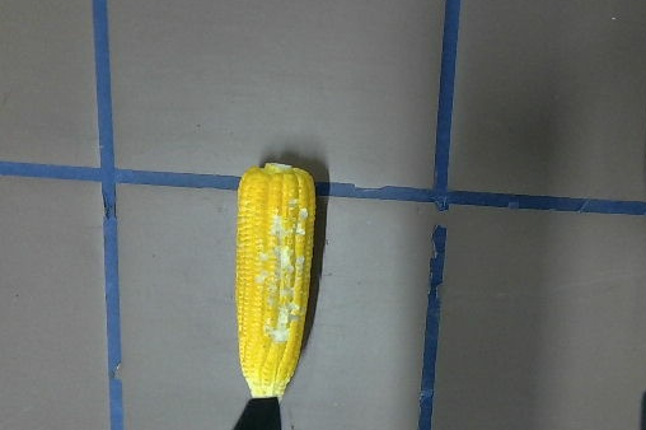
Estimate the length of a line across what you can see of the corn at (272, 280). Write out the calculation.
Actual span ~ 4.8 cm
Edge pixels: (236, 279), (308, 282)
Span in pixels = sqrt((308 - 236)**2 + (282 - 279)**2) = 72 px
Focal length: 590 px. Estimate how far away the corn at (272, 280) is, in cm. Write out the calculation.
Distance from the camera = focal length * actual span / span in pixels = 590 * 4.8 / 72 = 39.3 cm
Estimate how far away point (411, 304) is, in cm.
44.1
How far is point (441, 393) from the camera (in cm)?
45.5
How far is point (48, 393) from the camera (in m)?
0.454
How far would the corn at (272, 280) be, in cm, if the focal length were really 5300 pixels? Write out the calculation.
Distance from the camera = focal length * actual span / span in pixels = 5300 * 4.8 / 72 = 353.3 cm
